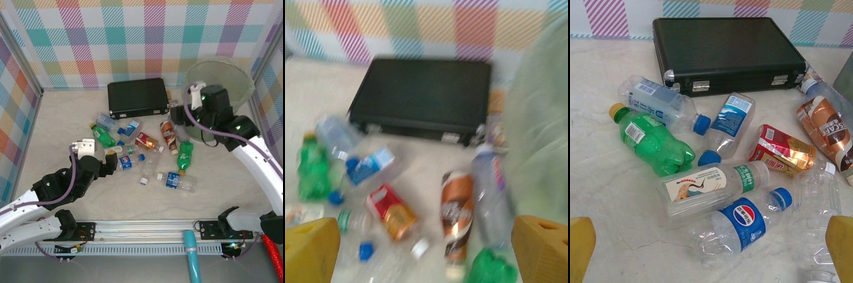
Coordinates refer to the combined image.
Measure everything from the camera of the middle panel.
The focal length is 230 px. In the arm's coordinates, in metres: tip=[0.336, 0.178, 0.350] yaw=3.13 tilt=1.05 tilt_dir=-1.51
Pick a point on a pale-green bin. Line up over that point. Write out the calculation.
Pale-green bin: pixel (554, 136)
Going straight down, the gripper lands at: (451, 278)
Gap right in the image ~ 0.082 m
Gap up in the image ~ 0.066 m
Image right, in the arm's axes = (cos(yaw), sin(yaw)) = (cos(3.13), sin(3.13)) = (-1.000, 0.012)
Image up, in the arm's axes = (-sin(yaw), cos(yaw)) = (-0.012, -1.000)
Move = gap right * image right + gap up * image up = 0.082 * (-1.000, 0.012) + 0.066 * (-0.012, -1.000) = (-0.083, -0.065) m
Target = tip + move = (0.336, 0.178) + (-0.083, -0.065) = (0.253, 0.113) m
Length of the move = sqrt((-0.083)**2 + (-0.065)**2) = 0.105 m
Lined up to begin with (within 0.02 m)? 0.105 >= 0.02, so no
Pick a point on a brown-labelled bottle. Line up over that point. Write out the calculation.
Brown-labelled bottle: pixel (456, 213)
Going straight down, the gripper lands at: (451, 278)
Gap right in the image ~ 0.017 m
Gap up in the image ~ 0.087 m
Image right, in the arm's axes = (cos(yaw), sin(yaw)) = (cos(3.13), sin(3.13)) = (-1.000, 0.012)
Image up, in the arm's axes = (-sin(yaw), cos(yaw)) = (-0.012, -1.000)
Move = gap right * image right + gap up * image up = 0.017 * (-1.000, 0.012) + 0.087 * (-0.012, -1.000) = (-0.018, -0.087) m
Target = tip + move = (0.336, 0.178) + (-0.018, -0.087) = (0.318, 0.091) m
Length of the move = sqrt((-0.018)**2 + (-0.087)**2) = 0.089 m
Lined up to begin with (within 0.02 m)? 0.089 >= 0.02, so no
